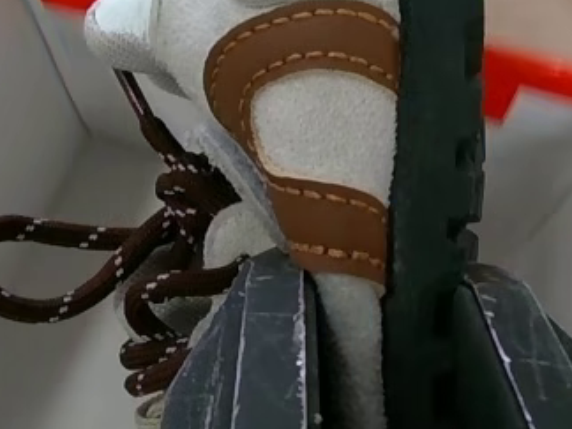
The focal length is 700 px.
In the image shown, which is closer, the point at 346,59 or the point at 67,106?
the point at 346,59

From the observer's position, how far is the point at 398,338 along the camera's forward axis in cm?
8.1

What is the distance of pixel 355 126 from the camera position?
0.276 ft

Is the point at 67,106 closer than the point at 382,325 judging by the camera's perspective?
No

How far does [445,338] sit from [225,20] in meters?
0.048

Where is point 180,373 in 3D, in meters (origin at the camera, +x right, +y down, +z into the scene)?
(-0.011, 0.016, 0.071)

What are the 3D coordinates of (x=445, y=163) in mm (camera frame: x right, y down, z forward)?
(19, -6, 82)

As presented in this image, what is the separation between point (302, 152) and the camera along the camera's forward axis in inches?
3.34

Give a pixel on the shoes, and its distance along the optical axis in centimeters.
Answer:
(293, 103), 8.6 centimeters

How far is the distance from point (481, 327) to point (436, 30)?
0.036 metres

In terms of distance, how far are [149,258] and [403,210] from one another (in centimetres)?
6.9

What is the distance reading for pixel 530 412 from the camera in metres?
0.064

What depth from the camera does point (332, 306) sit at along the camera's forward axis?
8.3 cm

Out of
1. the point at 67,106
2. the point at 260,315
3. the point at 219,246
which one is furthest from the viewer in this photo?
the point at 67,106

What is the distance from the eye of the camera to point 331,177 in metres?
0.084

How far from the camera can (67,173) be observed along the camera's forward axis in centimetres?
23.3

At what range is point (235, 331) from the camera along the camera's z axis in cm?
7.3

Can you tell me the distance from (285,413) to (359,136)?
36mm
